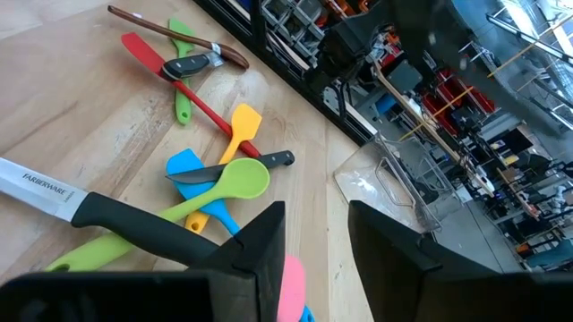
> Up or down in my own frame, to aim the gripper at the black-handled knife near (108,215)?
down
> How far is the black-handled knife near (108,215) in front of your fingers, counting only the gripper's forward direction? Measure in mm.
around 67 millimeters
